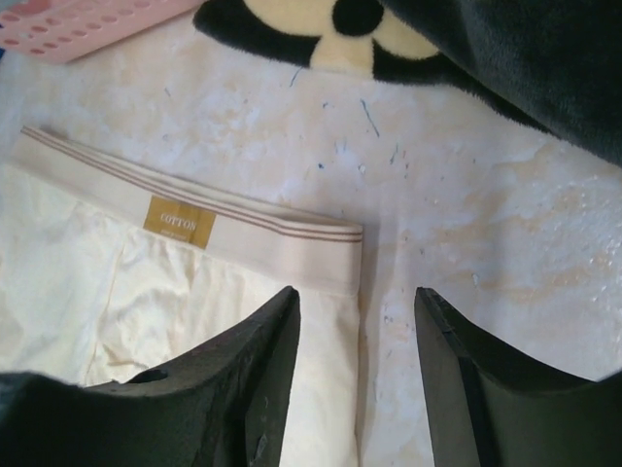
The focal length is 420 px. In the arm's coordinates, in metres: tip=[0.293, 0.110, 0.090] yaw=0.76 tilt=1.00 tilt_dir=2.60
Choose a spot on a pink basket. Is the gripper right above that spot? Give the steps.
Pink basket: pixel (53, 29)
Spot straight below the gripper: (416, 286)
Offset right in the picture ≈ -0.226 m
Offset up in the picture ≈ 0.162 m
Picture right, in the arm's axes = (cos(yaw), sin(yaw)) = (cos(0.76), sin(0.76)) = (0.725, 0.689)
Picture up, in the arm's axes = (-sin(yaw), cos(yaw)) = (-0.689, 0.725)
Move = offset right × picture right + offset up × picture up = -0.226 × (0.725, 0.689) + 0.162 × (-0.689, 0.725) = (-0.275, -0.038) m
New position = tip + move = (0.293, 0.110) + (-0.275, -0.038) = (0.018, 0.072) m
Length of the move = √((-0.275)² + (-0.038)²) = 0.278 m
Lined up (within 0.02 m)? 0.278 ≥ 0.02, so no
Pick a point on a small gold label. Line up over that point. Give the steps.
Small gold label: pixel (177, 219)
Spot straight below the gripper: (416, 286)
Offset right in the picture ≈ -0.162 m
Offset up in the picture ≈ 0.041 m
Picture right, in the arm's axes = (cos(yaw), sin(yaw)) = (cos(0.76), sin(0.76)) = (0.725, 0.689)
Picture up, in the arm's axes = (-sin(yaw), cos(yaw)) = (-0.689, 0.725)
Move = offset right × picture right + offset up × picture up = -0.162 × (0.725, 0.689) + 0.041 × (-0.689, 0.725) = (-0.146, -0.082) m
New position = tip + move = (0.293, 0.110) + (-0.146, -0.082) = (0.147, 0.028) m
Length of the move = √((-0.146)² + (-0.082)²) = 0.167 m
Already lined up (within 0.02 m)? 0.167 ≥ 0.02, so no
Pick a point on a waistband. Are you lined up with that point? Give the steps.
Waistband: pixel (293, 245)
Spot straight below the gripper: (416, 286)
Offset right in the picture ≈ -0.069 m
Offset up in the picture ≈ 0.022 m
Picture right, in the arm's axes = (cos(yaw), sin(yaw)) = (cos(0.76), sin(0.76)) = (0.725, 0.689)
Picture up, in the arm's axes = (-sin(yaw), cos(yaw)) = (-0.689, 0.725)
Move = offset right × picture right + offset up × picture up = -0.069 × (0.725, 0.689) + 0.022 × (-0.689, 0.725) = (-0.065, -0.032) m
New position = tip + move = (0.293, 0.110) + (-0.065, -0.032) = (0.228, 0.078) m
Length of the move = √((-0.065)² + (-0.032)²) = 0.072 m
Lined up (within 0.02 m)? 0.072 ≥ 0.02, so no
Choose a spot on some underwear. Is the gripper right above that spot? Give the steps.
Underwear: pixel (137, 258)
Spot straight below the gripper: (416, 286)
Offset right in the picture ≈ -0.200 m
Offset up in the picture ≈ 0.016 m
Picture right, in the arm's axes = (cos(yaw), sin(yaw)) = (cos(0.76), sin(0.76)) = (0.725, 0.689)
Picture up, in the arm's axes = (-sin(yaw), cos(yaw)) = (-0.689, 0.725)
Move = offset right × picture right + offset up × picture up = -0.200 × (0.725, 0.689) + 0.016 × (-0.689, 0.725) = (-0.156, -0.126) m
New position = tip + move = (0.293, 0.110) + (-0.156, -0.126) = (0.137, -0.016) m
Length of the move = √((-0.156)² + (-0.126)²) = 0.201 m
Lined up (within 0.02 m)? 0.201 ≥ 0.02, so no
